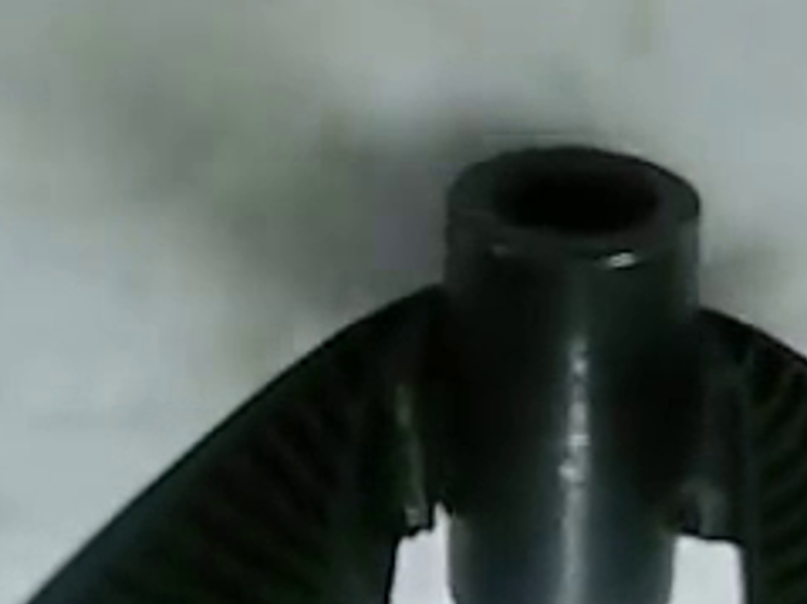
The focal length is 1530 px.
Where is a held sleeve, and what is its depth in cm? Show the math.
Pixel: (575, 517)
Endpoints: (403, 414), (706, 388)
Apparent span = sqrt((706 - 403)**2 + (414 - 388)**2) = 304 px
Real span ~ 2.3 cm
Distance = focal length * real span / apparent span = 1530 * 2.3 / 304 = 11.6 cm
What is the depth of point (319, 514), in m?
0.103
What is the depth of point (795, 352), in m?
0.119
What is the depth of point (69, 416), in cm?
12.5
